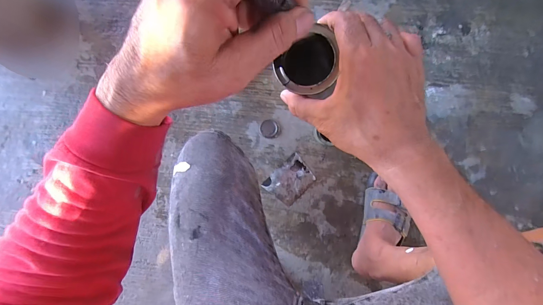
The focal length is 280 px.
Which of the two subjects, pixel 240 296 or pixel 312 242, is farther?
pixel 312 242

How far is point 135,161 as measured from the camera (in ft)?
0.70

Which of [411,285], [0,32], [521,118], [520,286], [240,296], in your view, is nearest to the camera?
[520,286]

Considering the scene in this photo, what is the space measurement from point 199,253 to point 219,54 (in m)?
0.36

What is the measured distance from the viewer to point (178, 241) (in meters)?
0.46

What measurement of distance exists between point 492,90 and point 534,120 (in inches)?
4.34

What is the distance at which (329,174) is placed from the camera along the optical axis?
0.70 meters

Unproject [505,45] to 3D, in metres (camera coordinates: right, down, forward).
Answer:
(0.546, -0.249, 0.654)

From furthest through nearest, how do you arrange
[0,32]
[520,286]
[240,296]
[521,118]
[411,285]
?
1. [0,32]
2. [521,118]
3. [240,296]
4. [411,285]
5. [520,286]

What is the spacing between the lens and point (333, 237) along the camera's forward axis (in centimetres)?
70.2

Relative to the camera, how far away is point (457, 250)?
0.21 meters

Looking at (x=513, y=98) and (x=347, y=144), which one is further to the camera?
(x=513, y=98)

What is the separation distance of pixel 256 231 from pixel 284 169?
0.27 meters

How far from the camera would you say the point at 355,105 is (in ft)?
0.74

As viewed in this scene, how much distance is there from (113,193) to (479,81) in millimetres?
786

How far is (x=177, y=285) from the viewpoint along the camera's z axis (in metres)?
0.45

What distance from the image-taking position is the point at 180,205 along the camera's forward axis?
48.1cm

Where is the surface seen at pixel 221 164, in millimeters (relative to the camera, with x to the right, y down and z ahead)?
(-89, 22, 500)

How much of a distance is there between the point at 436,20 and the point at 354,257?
0.60 m

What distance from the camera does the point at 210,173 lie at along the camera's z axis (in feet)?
1.61

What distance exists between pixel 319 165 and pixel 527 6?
598 mm

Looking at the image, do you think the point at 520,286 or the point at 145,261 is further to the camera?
the point at 145,261

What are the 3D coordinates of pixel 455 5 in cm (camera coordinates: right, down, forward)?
(44.1, -35.3, 67.4)
